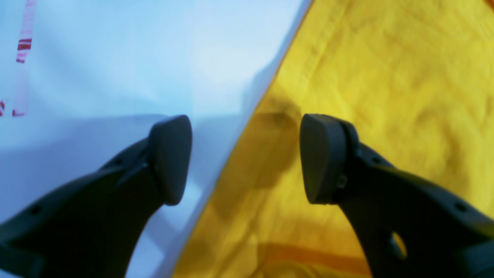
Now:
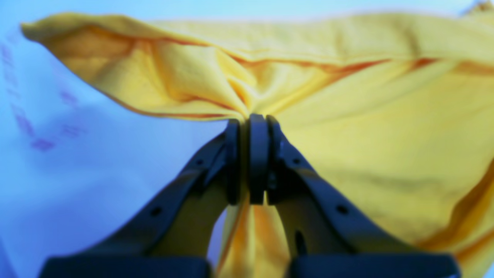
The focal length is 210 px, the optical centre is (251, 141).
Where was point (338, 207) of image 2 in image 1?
on the gripper
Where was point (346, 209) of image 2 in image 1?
on the gripper
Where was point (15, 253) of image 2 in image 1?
out of view
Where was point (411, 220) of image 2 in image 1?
out of view
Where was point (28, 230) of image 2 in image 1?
out of view
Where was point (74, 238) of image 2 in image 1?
out of view
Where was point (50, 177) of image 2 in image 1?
out of view
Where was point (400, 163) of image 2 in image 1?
out of view
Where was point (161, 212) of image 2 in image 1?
on the gripper
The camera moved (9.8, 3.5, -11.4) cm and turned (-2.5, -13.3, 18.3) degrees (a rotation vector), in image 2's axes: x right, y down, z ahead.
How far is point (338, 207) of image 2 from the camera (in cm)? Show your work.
Same point in image 1: it moves with the camera, so can't triangulate
Depth by eye ≈ 6.3 cm
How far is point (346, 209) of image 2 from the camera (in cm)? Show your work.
Same point in image 1: it moves with the camera, so can't triangulate
Depth by eye ≈ 6.2 cm
